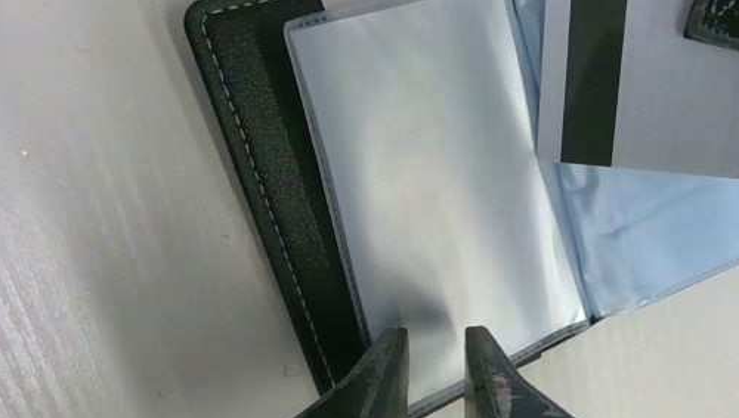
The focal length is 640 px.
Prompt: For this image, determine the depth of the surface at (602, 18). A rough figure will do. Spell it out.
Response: six inches

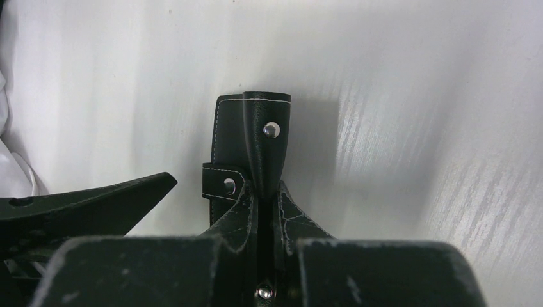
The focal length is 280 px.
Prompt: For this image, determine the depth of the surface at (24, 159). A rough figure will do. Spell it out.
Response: fourteen inches

